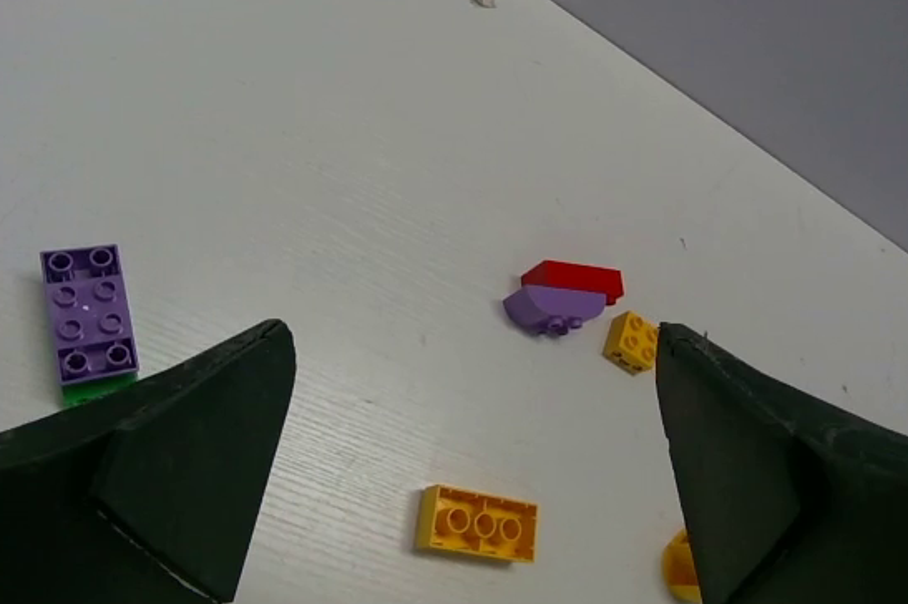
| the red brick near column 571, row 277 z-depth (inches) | 17 |
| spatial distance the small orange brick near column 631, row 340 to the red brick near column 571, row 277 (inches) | 3 |
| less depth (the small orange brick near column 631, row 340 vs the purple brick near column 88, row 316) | purple brick |
